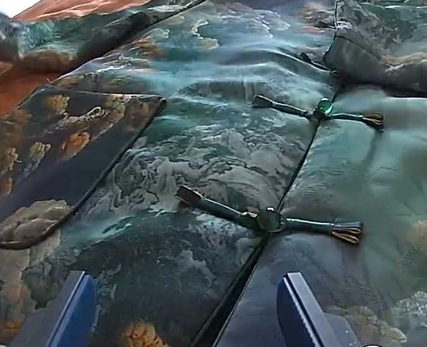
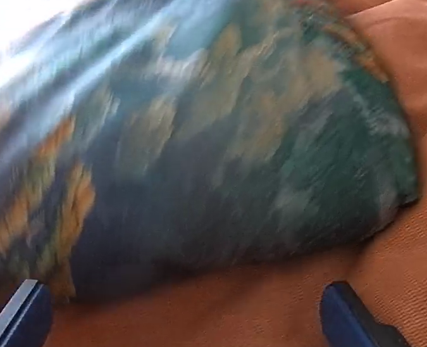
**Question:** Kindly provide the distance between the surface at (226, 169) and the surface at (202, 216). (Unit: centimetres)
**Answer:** 1.7

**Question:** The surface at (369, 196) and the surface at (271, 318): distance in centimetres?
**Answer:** 5.2

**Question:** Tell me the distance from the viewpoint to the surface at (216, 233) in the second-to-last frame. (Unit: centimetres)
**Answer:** 16.7

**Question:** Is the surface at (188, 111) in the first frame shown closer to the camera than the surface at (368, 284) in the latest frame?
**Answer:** nope

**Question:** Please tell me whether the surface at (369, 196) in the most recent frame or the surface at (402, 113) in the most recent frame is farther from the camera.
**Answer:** surface at (402, 113) in the most recent frame

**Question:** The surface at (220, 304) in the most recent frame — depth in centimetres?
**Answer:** 13.0

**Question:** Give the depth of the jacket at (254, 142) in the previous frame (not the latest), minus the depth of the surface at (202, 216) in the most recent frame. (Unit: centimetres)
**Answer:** 8.5

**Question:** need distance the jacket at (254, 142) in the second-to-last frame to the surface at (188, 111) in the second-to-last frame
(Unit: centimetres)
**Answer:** 5.7

